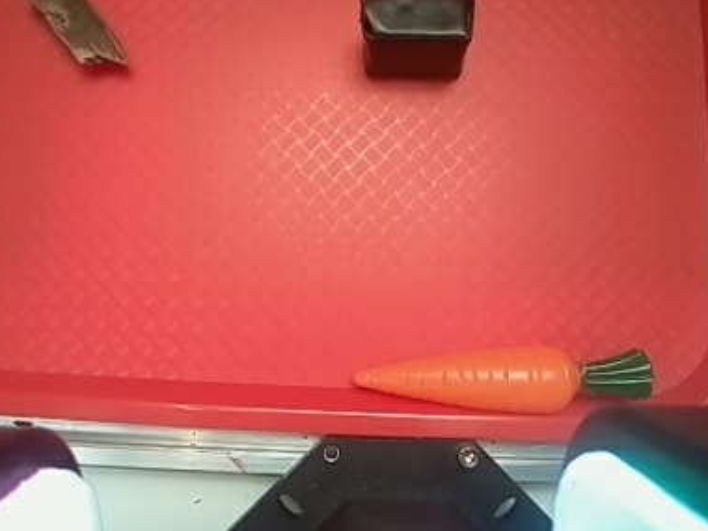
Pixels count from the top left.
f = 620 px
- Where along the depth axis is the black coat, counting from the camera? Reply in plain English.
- This image doesn't seem to have a black coat in it.
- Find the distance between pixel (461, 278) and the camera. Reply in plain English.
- 298mm or so.
